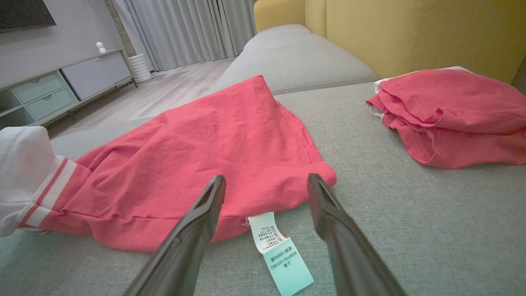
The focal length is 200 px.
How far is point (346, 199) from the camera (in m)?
0.183
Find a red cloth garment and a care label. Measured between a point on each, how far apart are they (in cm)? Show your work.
Red cloth garment: pixel (453, 110), depth: about 18.3 cm
Care label: pixel (291, 274), depth: about 14.2 cm
Offset in the image plane: about 20.4 cm
Depth offset = 18.3 - 14.2 = 4.1 cm
Distance = sqrt(offset in the image plane^2 + depth offset^2) = sqrt(20.4^2 + 4.1^2) = 20.8 cm
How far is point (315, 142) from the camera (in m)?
0.252
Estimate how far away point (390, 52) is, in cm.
55.9
